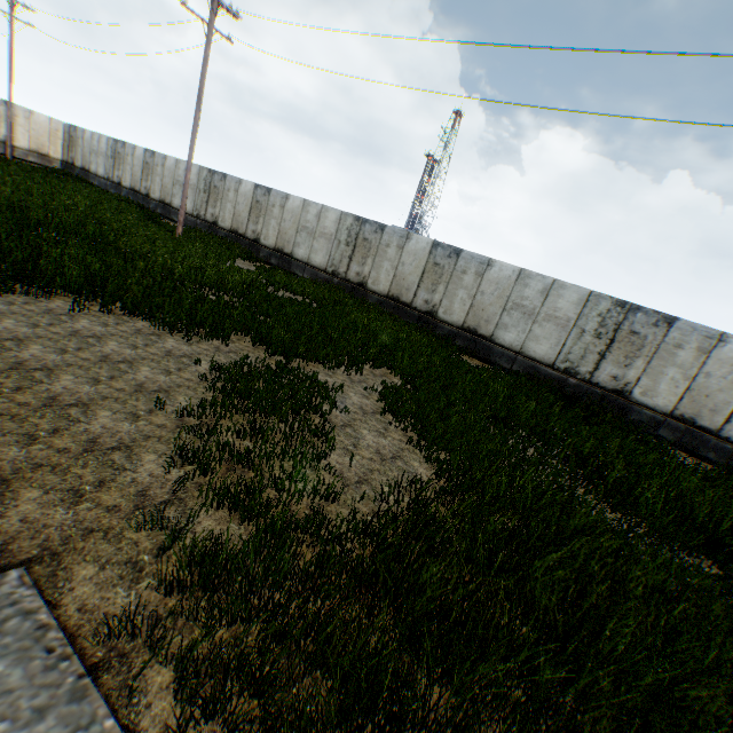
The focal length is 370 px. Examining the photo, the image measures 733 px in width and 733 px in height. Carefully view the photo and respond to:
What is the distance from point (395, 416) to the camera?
6477mm

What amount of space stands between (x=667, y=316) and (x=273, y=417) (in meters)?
12.6

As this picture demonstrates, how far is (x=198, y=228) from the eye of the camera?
22500 millimetres

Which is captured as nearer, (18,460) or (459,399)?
(18,460)

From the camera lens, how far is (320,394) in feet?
21.2

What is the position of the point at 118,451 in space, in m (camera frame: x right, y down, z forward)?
(-2.67, 0.92, 3.95)

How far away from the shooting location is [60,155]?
30.2 meters

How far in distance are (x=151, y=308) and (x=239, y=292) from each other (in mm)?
4002

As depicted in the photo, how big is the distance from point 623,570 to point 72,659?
5.33m

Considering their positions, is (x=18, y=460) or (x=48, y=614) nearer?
(x=48, y=614)

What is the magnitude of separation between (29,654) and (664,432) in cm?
1510

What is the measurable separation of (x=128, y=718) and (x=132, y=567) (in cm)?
102

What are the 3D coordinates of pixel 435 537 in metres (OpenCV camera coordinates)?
(0.73, 1.80, 3.86)

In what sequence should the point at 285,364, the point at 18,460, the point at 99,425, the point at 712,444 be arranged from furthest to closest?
the point at 712,444, the point at 285,364, the point at 99,425, the point at 18,460

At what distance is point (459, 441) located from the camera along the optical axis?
6.70m

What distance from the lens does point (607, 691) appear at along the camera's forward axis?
2.86m

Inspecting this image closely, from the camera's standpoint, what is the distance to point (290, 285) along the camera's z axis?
14523 mm

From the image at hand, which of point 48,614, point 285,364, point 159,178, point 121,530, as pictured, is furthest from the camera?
point 159,178

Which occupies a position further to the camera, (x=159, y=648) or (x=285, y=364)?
(x=285, y=364)

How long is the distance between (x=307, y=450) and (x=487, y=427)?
4.34 metres

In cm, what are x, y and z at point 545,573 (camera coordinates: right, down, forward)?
(197, 228, 404)

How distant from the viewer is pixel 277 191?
1902cm

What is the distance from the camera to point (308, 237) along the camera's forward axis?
1831 centimetres
